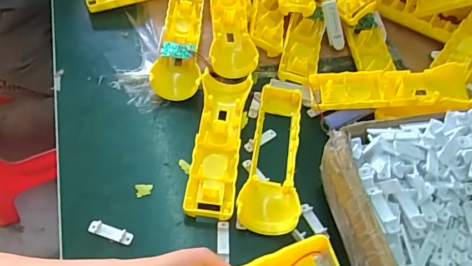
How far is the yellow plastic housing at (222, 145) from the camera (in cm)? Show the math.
Edge pixels: (227, 83), (207, 216)
Actual span ~ 13.0 cm
Span in the image = sqrt((227 - 207)**2 + (216 - 83)**2) = 134 px
Focal length ~ 410 px
Depth = focal length * actual span / span in the image = 410 * 13.0 / 134 = 39.8 cm
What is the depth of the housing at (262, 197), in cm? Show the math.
Edge pixels: (269, 85), (268, 235)
Actual span ~ 14.3 cm
Span in the image = sqrt((269 - 268)**2 + (235 - 85)**2) = 150 px
Depth = focal length * actual span / span in the image = 410 * 14.3 / 150 = 39.1 cm
